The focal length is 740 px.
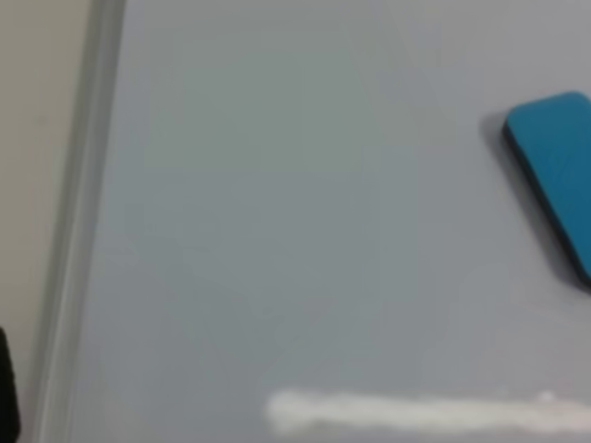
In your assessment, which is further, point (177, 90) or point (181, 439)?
point (177, 90)

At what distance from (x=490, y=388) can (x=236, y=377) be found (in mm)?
121

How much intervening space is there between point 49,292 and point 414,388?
0.189 metres

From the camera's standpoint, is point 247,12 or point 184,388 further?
point 247,12

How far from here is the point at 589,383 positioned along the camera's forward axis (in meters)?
0.361

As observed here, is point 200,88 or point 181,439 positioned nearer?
point 181,439

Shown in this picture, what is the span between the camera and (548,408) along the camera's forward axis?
0.355 metres

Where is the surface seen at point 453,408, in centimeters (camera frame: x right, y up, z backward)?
(7.4, -8.8, -35.4)

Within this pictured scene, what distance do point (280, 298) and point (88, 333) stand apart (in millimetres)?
97

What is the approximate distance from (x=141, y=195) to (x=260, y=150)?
0.072m

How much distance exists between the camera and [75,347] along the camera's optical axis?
14.35 inches

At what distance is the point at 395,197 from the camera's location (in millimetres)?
406

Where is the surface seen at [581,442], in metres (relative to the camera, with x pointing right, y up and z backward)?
(0.130, -0.101, -0.348)

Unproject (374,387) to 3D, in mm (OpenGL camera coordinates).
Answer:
(38, -79, -358)

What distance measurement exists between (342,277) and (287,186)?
6.1 centimetres

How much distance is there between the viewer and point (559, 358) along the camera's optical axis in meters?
0.366

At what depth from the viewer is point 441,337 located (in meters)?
0.370

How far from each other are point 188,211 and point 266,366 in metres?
0.096

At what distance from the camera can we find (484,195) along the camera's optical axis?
0.406 meters

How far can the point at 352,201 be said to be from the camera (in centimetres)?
40.4

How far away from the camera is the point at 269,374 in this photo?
0.359 meters
